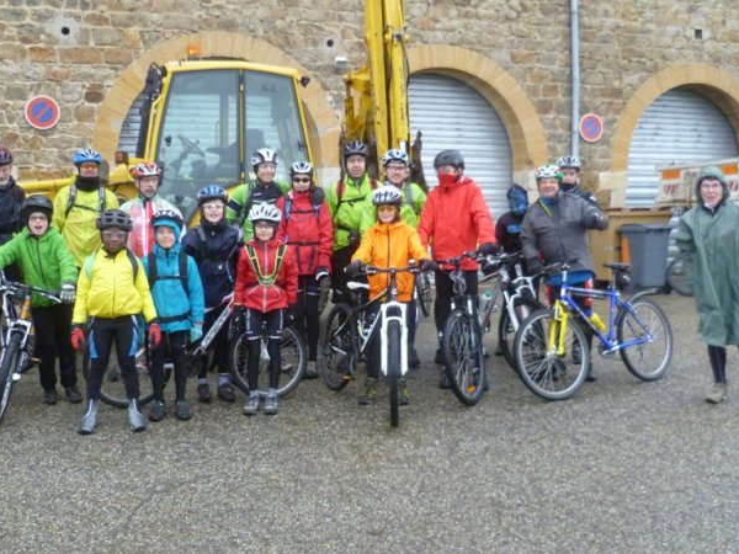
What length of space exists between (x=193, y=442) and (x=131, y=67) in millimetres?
7522

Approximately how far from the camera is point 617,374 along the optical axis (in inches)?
257

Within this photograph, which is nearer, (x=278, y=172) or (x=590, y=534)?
(x=590, y=534)

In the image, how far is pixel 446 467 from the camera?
432cm

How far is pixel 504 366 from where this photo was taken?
274 inches

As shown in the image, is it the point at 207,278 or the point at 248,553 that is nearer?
the point at 248,553

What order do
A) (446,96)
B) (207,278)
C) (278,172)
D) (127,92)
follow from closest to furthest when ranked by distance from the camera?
(207,278) < (278,172) < (127,92) < (446,96)

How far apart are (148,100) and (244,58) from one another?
4.10 m

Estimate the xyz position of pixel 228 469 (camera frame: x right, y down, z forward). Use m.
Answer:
(-0.80, 1.10, 4.28)

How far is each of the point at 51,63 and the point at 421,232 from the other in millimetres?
6940

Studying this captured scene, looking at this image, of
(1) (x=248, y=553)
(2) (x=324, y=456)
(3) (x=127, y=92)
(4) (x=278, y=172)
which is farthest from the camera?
(3) (x=127, y=92)

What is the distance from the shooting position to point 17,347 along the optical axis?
16.6ft

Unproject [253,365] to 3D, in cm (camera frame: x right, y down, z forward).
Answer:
(-84, 64, 545)

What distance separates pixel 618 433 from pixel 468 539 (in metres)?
1.91

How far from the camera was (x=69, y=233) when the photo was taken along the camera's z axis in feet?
19.7

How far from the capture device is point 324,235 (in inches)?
239

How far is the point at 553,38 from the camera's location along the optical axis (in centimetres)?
1329

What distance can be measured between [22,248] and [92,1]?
653 centimetres

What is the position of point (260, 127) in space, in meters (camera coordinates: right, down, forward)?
(-1.03, -1.42, 7.15)

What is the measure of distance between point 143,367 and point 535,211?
11.2 ft

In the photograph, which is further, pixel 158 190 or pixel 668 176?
pixel 668 176

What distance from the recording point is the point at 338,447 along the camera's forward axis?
4668 millimetres

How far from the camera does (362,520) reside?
11.9ft
